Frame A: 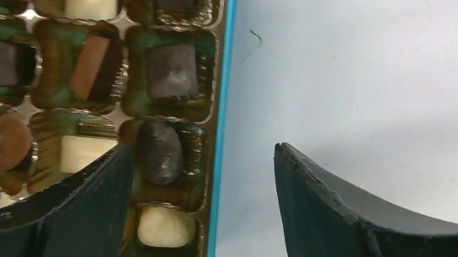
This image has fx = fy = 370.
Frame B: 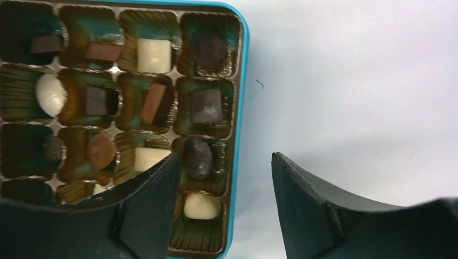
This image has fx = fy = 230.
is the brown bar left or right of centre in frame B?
Left
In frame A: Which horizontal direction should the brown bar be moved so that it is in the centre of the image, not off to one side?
Right
